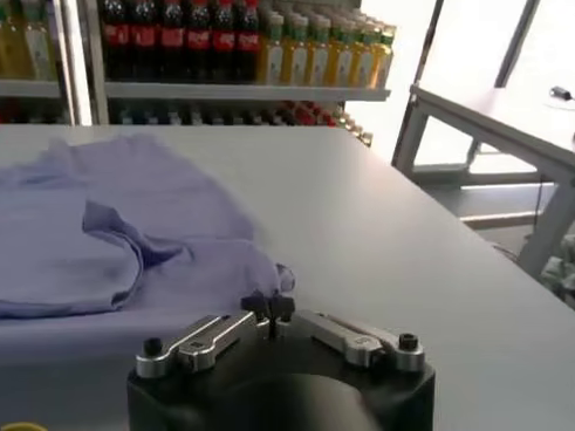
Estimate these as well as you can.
From where this photo was taken, how far away is point [55, 247]? [mm] Tell me briefly.
=> Close to 311 mm.
Which one is less deep in the scene, point [88, 399] or point [465, 163]? Tell me briefly.
=> Point [88, 399] is nearer the lens.
Given point [460, 373] and point [457, 164], return the one farther from the camera. Tell me briefly.
=> I think point [457, 164].
distance camera point [340, 309]
[mm] Tell me briefly.
=> It's about 320 mm away.
Depth to point [48, 238], please. [mm] Tell me briefly.
=> 322 mm.
Not the pixel distance, the real one: how far is point [55, 247] from point [465, 163]? [mm] Tell me briefly.
=> It's about 2565 mm.
